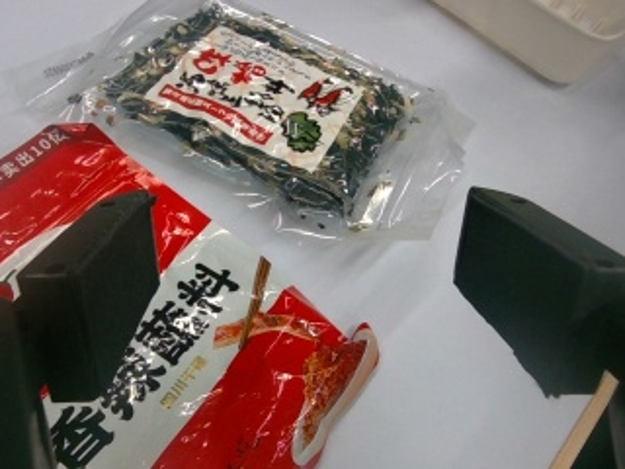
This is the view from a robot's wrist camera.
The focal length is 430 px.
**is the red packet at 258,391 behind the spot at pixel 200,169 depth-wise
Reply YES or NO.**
NO

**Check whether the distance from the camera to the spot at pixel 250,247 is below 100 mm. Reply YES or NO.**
NO

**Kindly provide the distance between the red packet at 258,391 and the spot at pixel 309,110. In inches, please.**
7.2 in

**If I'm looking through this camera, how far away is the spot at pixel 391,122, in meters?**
0.299 m

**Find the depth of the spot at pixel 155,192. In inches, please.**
9.1 in

